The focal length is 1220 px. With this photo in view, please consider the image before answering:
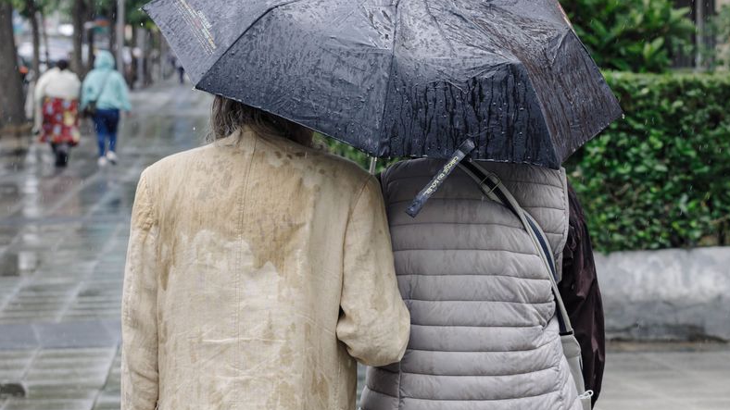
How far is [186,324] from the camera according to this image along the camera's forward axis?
109 inches

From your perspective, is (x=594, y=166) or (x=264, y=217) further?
(x=594, y=166)

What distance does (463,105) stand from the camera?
107 inches

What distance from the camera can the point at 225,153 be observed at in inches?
110

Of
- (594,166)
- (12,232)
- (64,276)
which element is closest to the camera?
(594,166)

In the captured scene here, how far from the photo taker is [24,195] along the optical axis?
51.6 ft

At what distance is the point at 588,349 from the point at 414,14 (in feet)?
3.36

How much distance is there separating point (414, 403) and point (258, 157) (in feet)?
2.20

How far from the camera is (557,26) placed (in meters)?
3.05

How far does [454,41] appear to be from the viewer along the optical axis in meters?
2.75

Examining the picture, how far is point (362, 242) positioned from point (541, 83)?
1.85ft

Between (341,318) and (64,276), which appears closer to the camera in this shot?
(341,318)

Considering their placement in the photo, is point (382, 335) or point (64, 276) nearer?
point (382, 335)

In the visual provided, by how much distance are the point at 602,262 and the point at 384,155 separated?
5507mm

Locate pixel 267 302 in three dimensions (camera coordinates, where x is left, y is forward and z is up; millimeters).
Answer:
(219, 2722, -218)

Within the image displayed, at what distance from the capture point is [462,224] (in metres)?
2.86

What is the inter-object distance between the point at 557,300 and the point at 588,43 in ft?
19.3

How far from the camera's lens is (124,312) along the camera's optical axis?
2.82m

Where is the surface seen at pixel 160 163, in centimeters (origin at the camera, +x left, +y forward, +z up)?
(48, 284, 10)

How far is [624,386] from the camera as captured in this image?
692 cm

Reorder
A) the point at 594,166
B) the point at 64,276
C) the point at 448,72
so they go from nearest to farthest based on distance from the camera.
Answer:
the point at 448,72, the point at 594,166, the point at 64,276

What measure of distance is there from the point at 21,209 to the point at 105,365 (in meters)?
7.57

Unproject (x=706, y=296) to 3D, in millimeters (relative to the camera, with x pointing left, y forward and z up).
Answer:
(-2223, 7914, -597)
